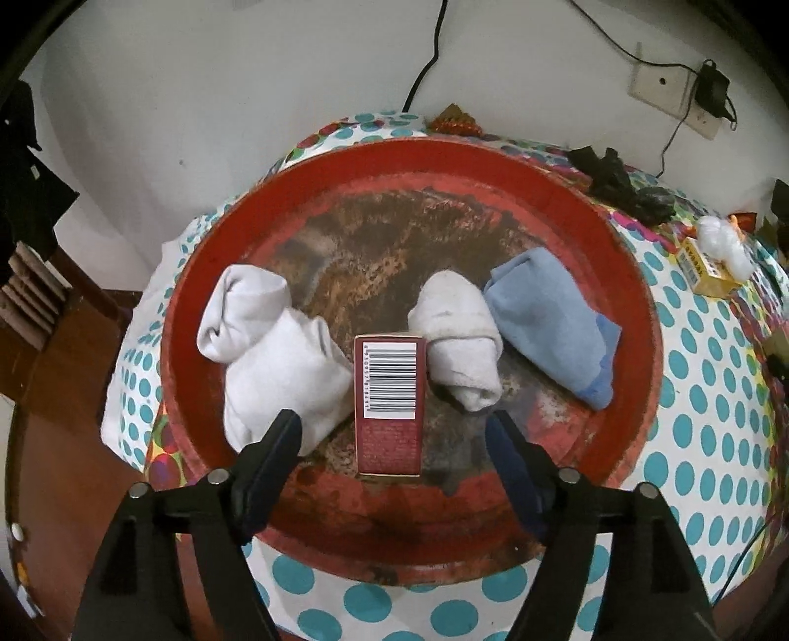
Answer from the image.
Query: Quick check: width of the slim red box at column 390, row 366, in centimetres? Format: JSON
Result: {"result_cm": 2.8}
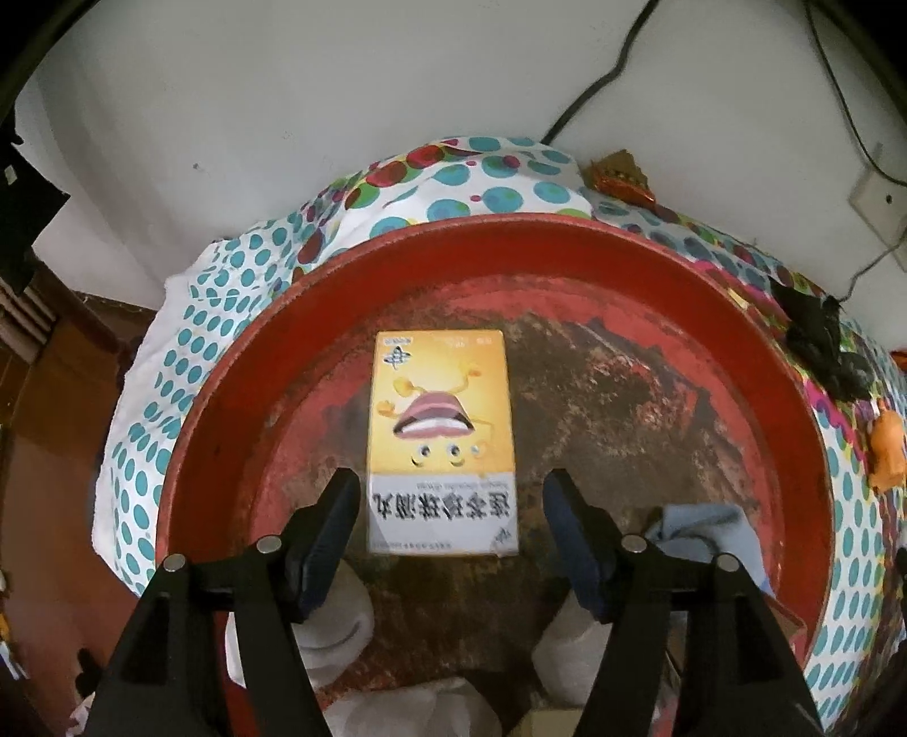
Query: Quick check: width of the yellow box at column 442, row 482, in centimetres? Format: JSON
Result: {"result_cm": 5.0}
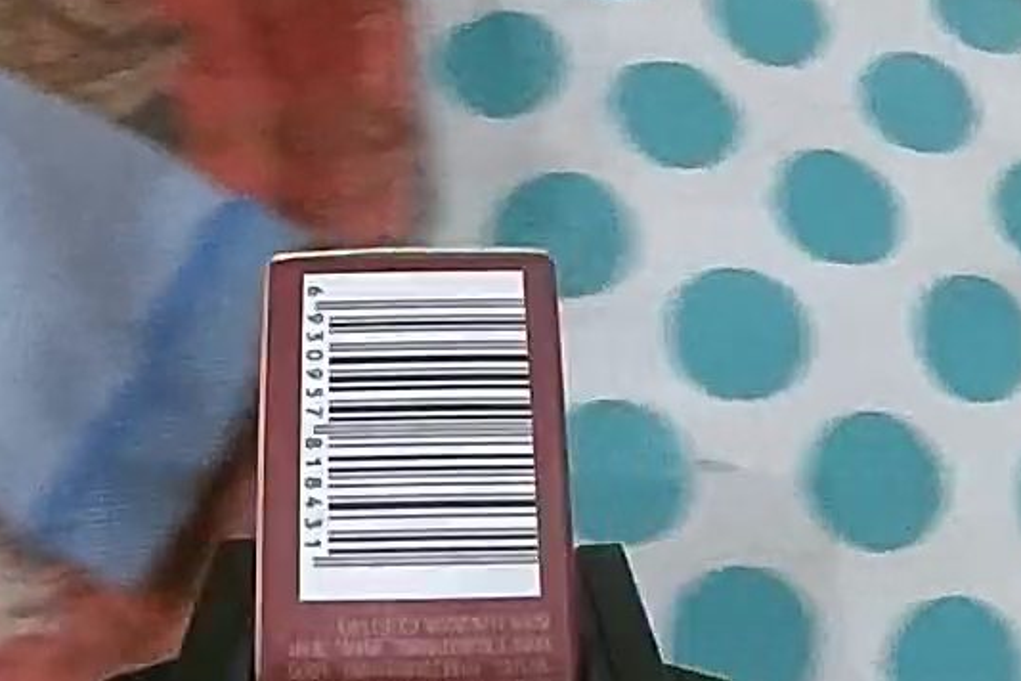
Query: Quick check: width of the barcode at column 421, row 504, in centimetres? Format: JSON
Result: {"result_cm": 2.0}
